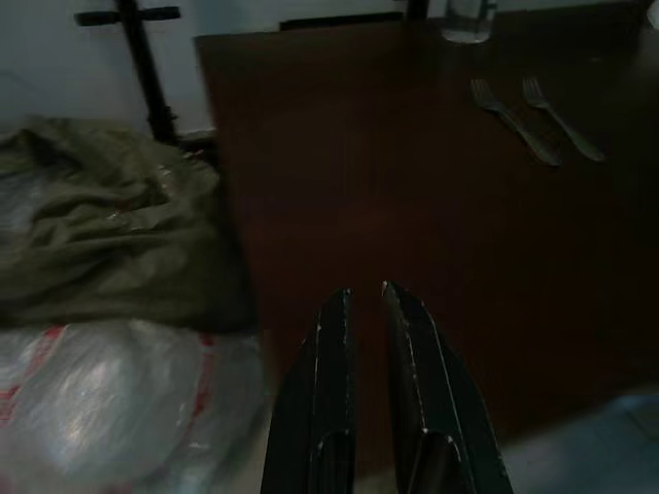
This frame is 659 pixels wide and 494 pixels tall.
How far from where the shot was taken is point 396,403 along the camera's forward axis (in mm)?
79

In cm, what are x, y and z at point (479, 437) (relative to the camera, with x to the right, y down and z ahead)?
(2.3, 3.1, 6.7)

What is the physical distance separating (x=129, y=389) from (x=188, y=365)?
0.378ft

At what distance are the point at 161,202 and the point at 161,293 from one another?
7.52 inches

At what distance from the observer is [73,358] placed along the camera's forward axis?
0.70 meters

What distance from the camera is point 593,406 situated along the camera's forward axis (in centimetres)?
21.7

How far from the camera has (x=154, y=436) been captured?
0.70 metres

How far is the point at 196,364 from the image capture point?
78.2cm

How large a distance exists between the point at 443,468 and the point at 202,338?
2.760ft

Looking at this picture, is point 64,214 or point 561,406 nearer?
point 561,406

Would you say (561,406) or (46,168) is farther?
(46,168)

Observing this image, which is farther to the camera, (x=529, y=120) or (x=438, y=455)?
(x=529, y=120)

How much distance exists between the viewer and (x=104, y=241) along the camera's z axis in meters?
0.73

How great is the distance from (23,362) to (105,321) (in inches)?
5.66

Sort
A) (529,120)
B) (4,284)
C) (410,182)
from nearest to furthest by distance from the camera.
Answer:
(410,182)
(529,120)
(4,284)

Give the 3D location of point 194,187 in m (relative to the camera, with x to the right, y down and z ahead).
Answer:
(-0.302, -0.124, 0.897)

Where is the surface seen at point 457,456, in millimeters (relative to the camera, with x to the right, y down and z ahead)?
(19, 32, 63)

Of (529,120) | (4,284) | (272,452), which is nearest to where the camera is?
(272,452)

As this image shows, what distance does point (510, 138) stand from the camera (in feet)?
1.36

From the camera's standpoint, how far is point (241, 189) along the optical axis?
0.35m

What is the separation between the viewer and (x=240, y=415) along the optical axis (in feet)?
2.88

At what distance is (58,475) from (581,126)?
86.2cm

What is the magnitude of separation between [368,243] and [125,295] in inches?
25.91
